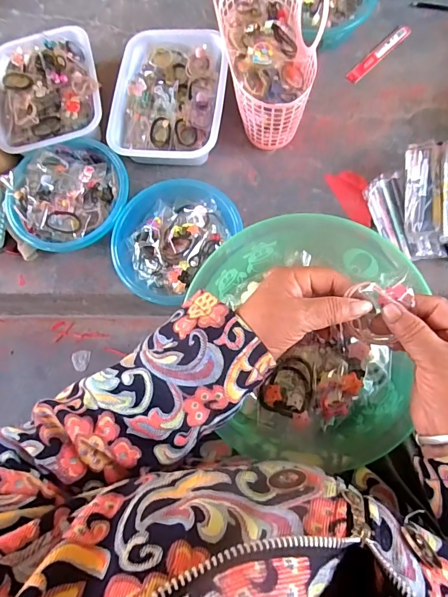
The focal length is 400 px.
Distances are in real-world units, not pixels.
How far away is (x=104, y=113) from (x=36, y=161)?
15.8 cm

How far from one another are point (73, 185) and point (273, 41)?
430mm

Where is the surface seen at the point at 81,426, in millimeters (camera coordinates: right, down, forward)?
(-106, 95, 295)

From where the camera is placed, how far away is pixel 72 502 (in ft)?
0.818

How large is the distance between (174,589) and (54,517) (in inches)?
5.05

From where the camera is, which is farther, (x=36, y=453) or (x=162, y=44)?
(x=162, y=44)

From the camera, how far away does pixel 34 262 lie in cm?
77.4

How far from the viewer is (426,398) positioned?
0.941 ft

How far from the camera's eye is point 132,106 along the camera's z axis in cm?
76.6

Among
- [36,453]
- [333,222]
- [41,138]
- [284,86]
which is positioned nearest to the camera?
[36,453]

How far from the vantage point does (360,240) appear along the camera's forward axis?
397 mm

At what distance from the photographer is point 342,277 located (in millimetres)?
319

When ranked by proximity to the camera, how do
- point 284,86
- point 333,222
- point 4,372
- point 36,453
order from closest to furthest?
1. point 36,453
2. point 333,222
3. point 284,86
4. point 4,372

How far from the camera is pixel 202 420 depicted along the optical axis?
1.022 ft

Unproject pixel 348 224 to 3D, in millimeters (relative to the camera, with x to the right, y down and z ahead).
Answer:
(124, -73, 394)

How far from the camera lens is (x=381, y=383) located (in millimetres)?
394

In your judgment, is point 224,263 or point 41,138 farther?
point 41,138

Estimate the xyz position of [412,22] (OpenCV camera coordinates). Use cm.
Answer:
(40.4, -59.1, 84.9)

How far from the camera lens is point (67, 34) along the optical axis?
820 millimetres

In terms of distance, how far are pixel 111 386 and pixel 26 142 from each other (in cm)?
63.8

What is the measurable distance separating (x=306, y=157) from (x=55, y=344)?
68.8cm

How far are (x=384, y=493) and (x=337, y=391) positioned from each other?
9.5 cm

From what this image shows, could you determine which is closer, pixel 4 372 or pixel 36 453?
pixel 36 453
